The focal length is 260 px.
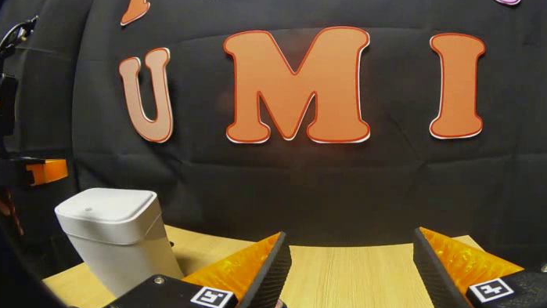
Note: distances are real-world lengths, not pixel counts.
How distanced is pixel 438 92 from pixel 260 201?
57.4 centimetres

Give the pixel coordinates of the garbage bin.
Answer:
(115, 237)

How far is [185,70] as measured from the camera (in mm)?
657

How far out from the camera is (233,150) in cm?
67.8

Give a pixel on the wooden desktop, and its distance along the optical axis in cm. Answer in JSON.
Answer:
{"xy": [364, 295], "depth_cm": 47.5}

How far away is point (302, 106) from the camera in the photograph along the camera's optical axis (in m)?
0.580

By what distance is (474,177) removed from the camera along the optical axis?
0.510 metres

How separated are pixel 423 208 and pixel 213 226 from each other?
658mm

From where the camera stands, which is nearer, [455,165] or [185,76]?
[455,165]

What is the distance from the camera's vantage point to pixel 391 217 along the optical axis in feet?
2.034

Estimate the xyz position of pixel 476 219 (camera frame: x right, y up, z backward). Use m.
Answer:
(0.580, -0.252, -0.545)

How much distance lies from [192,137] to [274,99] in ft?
0.923

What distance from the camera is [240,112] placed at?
634 mm

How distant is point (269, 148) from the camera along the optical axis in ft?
2.109

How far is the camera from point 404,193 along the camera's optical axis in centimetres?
58.3

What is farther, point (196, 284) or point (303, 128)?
point (303, 128)

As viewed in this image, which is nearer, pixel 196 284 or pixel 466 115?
pixel 196 284

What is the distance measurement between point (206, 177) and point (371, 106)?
0.513 metres

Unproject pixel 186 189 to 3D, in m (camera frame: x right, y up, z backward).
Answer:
(-0.289, -0.134, -0.782)
